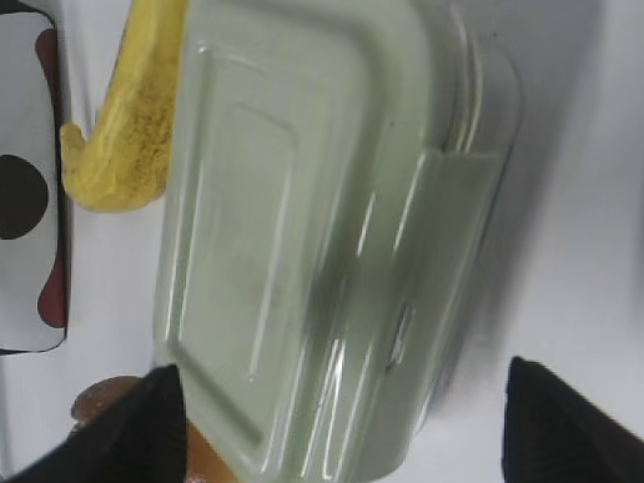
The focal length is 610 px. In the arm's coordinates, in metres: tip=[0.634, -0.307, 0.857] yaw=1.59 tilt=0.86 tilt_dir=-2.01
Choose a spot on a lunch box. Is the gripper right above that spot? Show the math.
Lunch box: at (322, 250)
Going straight down, the gripper lands at: (525, 351)
Error right in the picture ≈ -0.017 m
Error up in the picture ≈ 0.029 m
Picture right, in the arm's axes = (cos(yaw), sin(yaw)) = (cos(1.59), sin(1.59)) = (-0.019, 1.000)
Picture up, in the arm's axes = (-sin(yaw), cos(yaw)) = (-1.000, -0.019)
Move = error right × picture right + error up × picture up = -0.017 × (-0.019, 1.000) + 0.029 × (-1.000, -0.019) = (-0.029, -0.018) m
Goal = tip + move = (0.634, -0.307) + (-0.029, -0.018) = (0.605, -0.325) m
Distance to move = √((-0.029)² + (-0.018)²) = 0.034 m
Lined up (within 0.02 m)? 0.034 ≥ 0.02, so no
